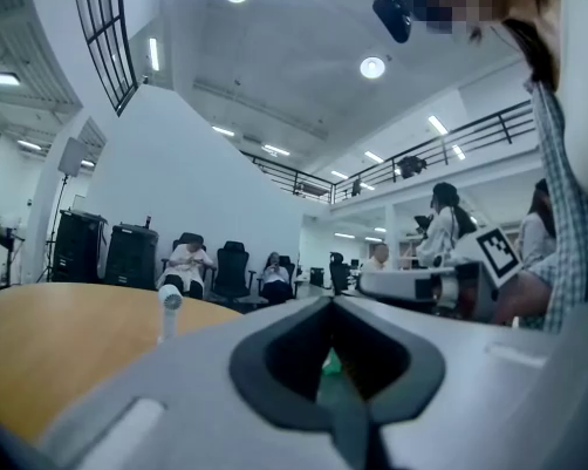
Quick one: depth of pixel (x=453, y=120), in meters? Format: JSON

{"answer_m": 3.06}

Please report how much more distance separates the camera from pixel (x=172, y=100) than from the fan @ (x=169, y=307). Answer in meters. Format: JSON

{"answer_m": 1.88}

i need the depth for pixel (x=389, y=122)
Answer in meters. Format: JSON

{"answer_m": 3.77}

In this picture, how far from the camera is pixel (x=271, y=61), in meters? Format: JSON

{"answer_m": 3.13}

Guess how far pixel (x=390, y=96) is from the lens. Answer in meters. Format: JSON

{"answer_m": 3.16}

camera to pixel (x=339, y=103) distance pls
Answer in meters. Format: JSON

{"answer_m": 4.01}

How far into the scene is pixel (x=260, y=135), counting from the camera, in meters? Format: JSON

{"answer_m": 5.92}

